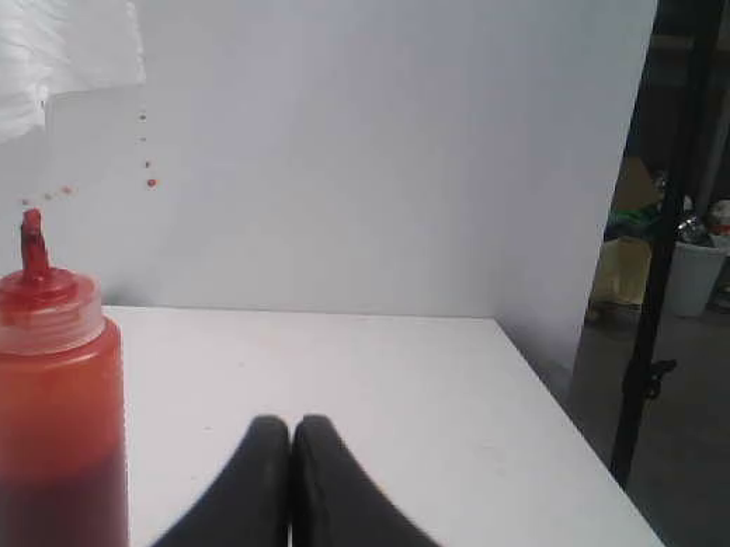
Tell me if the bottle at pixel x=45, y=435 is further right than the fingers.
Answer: nope
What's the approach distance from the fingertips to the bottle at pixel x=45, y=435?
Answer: 17 centimeters
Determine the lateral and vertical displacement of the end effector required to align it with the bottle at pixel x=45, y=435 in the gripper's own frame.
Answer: left by 11 centimeters, then down by 9 centimeters
